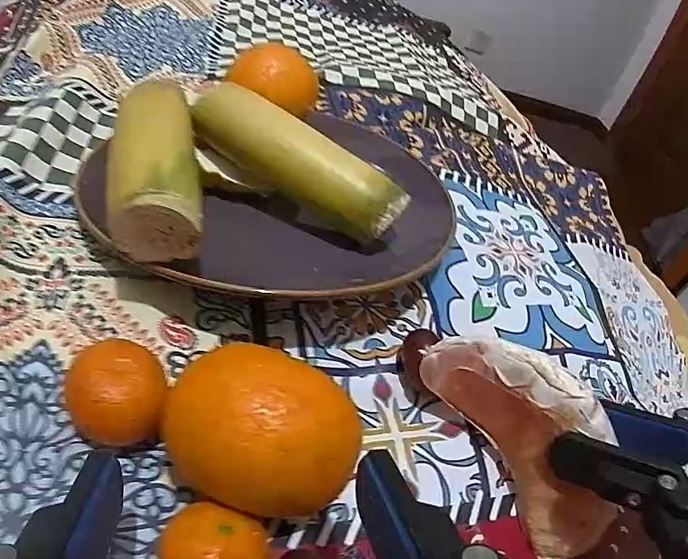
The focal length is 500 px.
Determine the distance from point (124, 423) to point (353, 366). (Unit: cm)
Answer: 9.9
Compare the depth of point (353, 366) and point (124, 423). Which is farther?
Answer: point (353, 366)
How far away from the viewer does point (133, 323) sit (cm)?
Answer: 18.4
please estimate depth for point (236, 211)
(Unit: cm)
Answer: 24.4
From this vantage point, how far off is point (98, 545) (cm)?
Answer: 8.0
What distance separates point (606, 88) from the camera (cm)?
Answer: 197.1
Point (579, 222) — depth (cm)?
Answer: 36.8
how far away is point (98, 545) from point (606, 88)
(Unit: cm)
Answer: 249.5
